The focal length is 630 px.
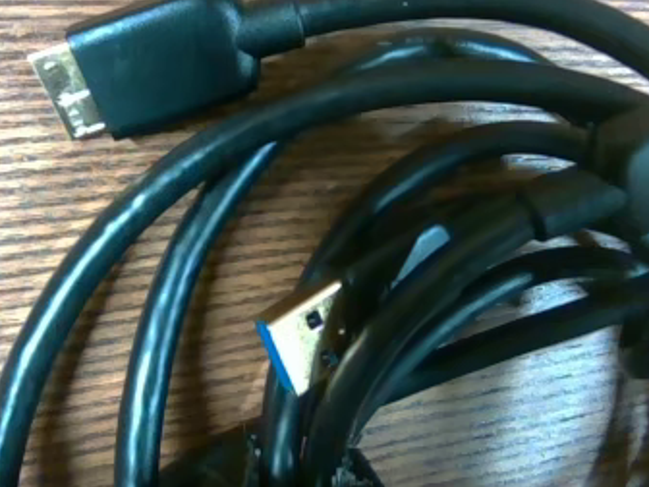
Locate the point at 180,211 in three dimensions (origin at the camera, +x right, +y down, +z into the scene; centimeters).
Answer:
(-2.1, -0.5, 9.3)

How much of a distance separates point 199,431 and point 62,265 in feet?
0.116

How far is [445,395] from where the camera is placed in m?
0.114

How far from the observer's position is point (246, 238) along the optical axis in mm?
97

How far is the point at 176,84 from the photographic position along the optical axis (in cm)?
8.0

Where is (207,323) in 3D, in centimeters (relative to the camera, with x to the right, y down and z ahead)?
(-1.8, 1.2, 9.7)

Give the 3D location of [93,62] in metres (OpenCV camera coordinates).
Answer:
(-0.028, -0.022, 0.076)

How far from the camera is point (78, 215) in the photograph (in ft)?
0.289

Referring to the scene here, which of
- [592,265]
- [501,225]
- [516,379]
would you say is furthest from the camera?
[516,379]

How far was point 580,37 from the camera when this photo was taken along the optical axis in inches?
3.65

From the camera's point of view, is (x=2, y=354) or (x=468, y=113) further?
(x=468, y=113)

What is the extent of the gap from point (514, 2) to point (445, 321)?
45mm

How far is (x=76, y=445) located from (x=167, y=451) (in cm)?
1.4

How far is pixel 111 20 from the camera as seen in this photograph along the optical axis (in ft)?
0.248

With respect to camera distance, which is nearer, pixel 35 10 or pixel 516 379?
pixel 35 10

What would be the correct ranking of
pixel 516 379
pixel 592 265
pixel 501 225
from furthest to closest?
pixel 516 379
pixel 592 265
pixel 501 225

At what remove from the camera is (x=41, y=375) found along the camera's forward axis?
0.079 metres

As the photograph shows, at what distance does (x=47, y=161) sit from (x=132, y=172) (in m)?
0.012

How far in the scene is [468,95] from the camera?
3.36 inches

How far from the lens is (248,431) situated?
0.095 metres

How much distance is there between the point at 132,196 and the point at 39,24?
1.10 inches

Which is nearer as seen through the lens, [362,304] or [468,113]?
[362,304]
